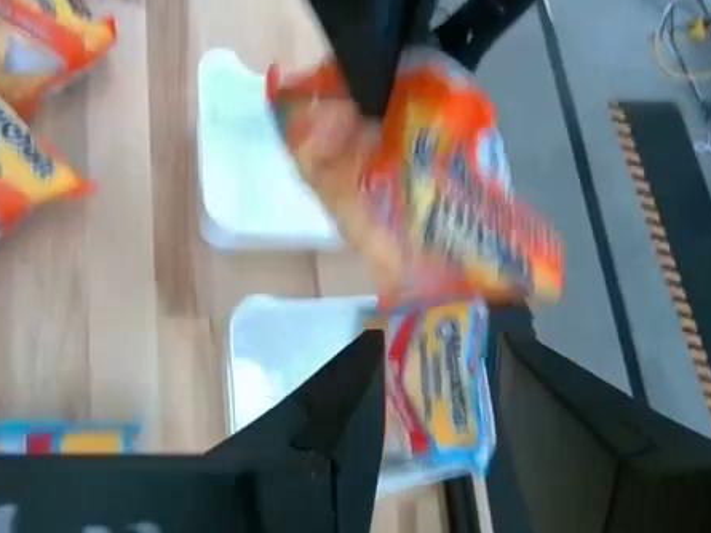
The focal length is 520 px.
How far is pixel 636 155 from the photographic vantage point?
2.052 metres

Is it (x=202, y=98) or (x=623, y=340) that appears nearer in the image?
(x=202, y=98)

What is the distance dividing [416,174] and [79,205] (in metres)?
0.310

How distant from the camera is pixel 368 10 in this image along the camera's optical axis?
0.558 feet

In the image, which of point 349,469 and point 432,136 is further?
point 432,136

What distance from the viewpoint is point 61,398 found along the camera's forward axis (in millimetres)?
364

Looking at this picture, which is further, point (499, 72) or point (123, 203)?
point (499, 72)

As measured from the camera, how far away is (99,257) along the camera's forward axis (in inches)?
15.51

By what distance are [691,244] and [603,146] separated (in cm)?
56.8

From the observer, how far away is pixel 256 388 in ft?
1.341

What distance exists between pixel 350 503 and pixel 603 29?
263.6cm

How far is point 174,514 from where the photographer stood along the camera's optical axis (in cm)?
3.6

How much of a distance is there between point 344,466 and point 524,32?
2239 mm

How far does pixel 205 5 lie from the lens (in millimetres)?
477

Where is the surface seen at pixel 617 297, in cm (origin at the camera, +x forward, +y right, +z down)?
(181.2, 95.5, 11.4)

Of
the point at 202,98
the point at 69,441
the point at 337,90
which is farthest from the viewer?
the point at 202,98

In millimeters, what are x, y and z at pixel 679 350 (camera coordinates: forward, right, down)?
(1872, 1236, 320)

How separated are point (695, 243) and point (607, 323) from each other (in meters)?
0.687

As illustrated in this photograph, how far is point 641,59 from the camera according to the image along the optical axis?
2260 millimetres

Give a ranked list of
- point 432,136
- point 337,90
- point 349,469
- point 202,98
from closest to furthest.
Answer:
point 349,469
point 432,136
point 337,90
point 202,98

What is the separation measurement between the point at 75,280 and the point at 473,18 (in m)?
1.362

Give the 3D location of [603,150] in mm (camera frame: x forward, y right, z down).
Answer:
(1989, 990, -462)

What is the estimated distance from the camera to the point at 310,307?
400mm
